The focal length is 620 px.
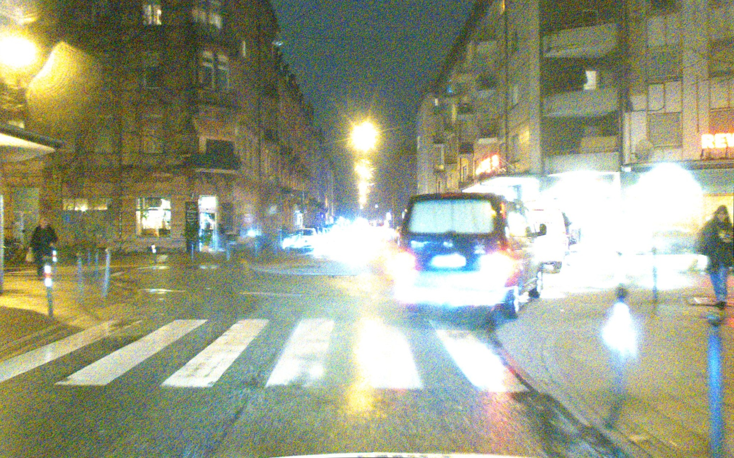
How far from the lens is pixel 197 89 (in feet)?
113

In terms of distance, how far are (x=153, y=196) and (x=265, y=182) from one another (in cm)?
1476

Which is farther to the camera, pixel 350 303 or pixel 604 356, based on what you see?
pixel 350 303

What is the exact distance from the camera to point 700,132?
26.2 metres

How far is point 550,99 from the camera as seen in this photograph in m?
28.9

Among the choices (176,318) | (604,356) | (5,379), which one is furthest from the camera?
(176,318)

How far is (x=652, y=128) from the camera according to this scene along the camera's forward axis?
26960 millimetres

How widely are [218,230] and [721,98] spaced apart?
86.4 feet

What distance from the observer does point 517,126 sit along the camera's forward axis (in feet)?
107

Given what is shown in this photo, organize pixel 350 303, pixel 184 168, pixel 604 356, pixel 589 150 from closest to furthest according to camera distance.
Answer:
1. pixel 604 356
2. pixel 350 303
3. pixel 589 150
4. pixel 184 168

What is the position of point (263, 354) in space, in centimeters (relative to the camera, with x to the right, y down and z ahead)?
(-128, 143, 719)

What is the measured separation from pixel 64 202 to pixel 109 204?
5.16 meters

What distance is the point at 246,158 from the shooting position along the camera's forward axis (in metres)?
41.9

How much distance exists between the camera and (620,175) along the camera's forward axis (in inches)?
1073

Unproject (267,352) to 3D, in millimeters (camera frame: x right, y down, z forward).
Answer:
(-1252, 1440, 7311)

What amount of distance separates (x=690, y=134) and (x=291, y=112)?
48293 mm

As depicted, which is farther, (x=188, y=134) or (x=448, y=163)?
(x=448, y=163)

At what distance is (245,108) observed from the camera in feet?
138

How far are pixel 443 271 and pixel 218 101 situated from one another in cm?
2865

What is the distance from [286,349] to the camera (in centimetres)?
763

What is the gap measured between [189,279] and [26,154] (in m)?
4.99

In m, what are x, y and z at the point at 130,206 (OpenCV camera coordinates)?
(-13.59, -1.02, 34.67)

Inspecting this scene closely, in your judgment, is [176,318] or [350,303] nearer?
[176,318]
